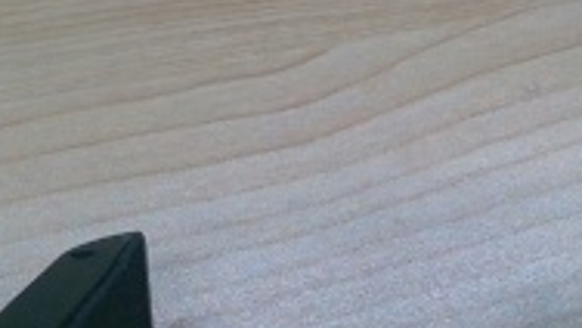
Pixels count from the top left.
(1) What's the camera's distance to point x=493, y=13 in millimeters?
Solution: 149
(2) Does the gap between the lens and point x=413, y=246 exceed 60 millimeters?
Solution: Yes
(3) depth from camera for point x=298, y=57
(Unit: millimeters)
Solution: 143
